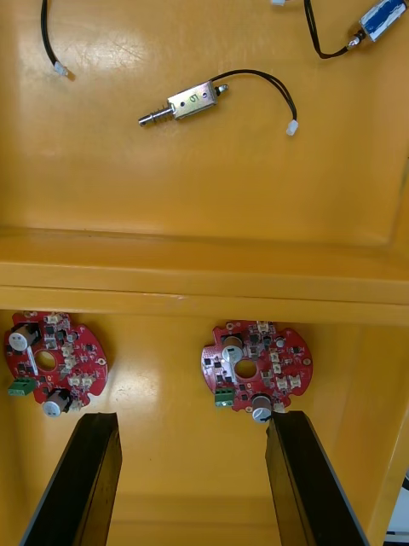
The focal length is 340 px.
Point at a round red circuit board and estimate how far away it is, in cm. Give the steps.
Position in the image: (256, 369)
Edges: (202, 366), (312, 366)
Apparent size = 312 − 202 = 110 px
Actual size ≈ 9.1 cm
Distance = focal length × actual size / apparent size = 340 × 9.1 / 110 = 28.1 cm
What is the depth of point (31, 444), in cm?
31.1
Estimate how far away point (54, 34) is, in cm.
21.1
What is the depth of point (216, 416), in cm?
30.4
